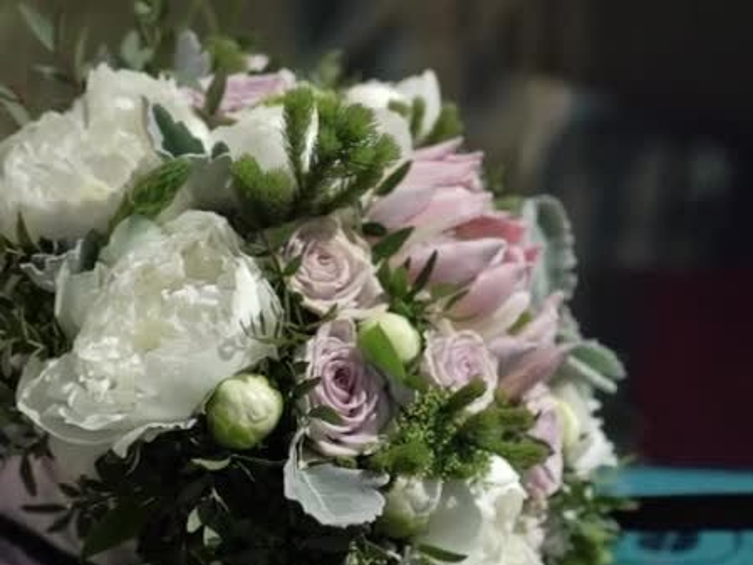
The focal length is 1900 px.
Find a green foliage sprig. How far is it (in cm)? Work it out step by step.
Location: (456, 436)
Edge pixels: (369, 458), (547, 446)
Apparent size = sqrt((547 - 369)^2 + (458 - 446)^2) = 178 px
Real size: about 6.5 cm
Distance = focal length * real size / apparent size = 1900 * 6.5 / 178 = 69.4 cm
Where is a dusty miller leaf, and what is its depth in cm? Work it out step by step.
Location: (552, 247)
Edge pixels: (542, 195), (567, 299)
Apparent size = sqrt((567 - 542)^2 + (299 - 195)^2) = 107 px
Real size: about 4.8 cm
Distance = focal length * real size / apparent size = 1900 * 4.8 / 107 = 85.2 cm
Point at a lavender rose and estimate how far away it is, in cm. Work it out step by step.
Location: (344, 393)
Edge pixels: (332, 322), (356, 455)
Apparent size = sqrt((356 - 332)^2 + (455 - 322)^2) = 135 px
Real size: about 4.8 cm
Distance = focal length * real size / apparent size = 1900 * 4.8 / 135 = 67.6 cm
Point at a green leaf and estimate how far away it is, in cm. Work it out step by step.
Location: (332, 492)
Edge pixels: (284, 473), (381, 510)
Apparent size = sqrt((381 - 284)^2 + (510 - 473)^2) = 104 px
Real size: about 3.6 cm
Distance = focal length * real size / apparent size = 1900 * 3.6 / 104 = 65.8 cm
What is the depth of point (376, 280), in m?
0.709
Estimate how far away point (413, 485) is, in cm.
68.8
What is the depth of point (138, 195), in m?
0.678
